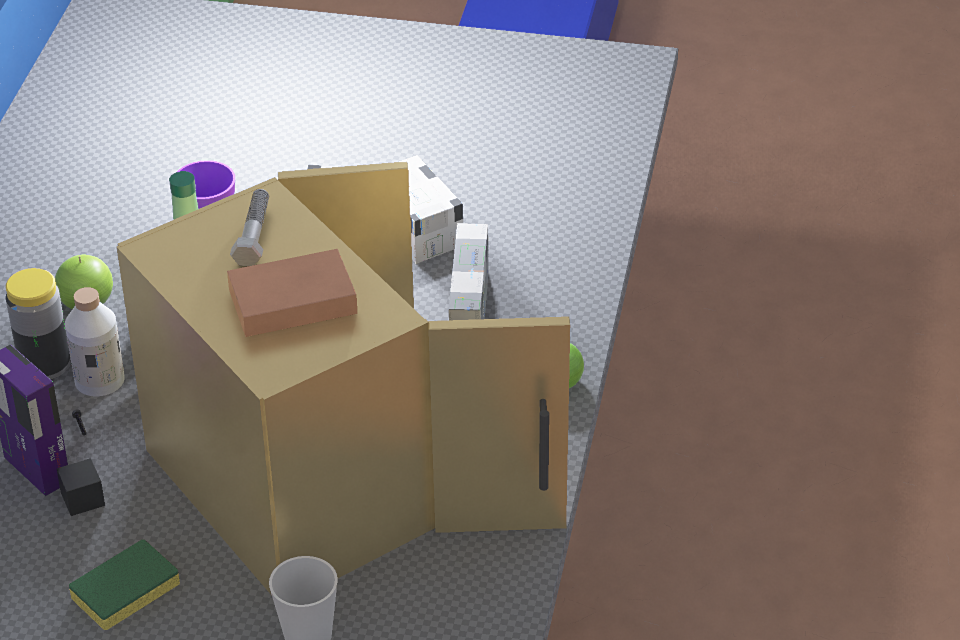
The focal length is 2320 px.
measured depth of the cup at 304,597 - 9 ft
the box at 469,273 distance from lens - 10 ft
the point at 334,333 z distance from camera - 8 ft
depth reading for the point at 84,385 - 10 ft
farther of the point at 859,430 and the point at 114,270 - the point at 859,430
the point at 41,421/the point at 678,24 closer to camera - the point at 41,421
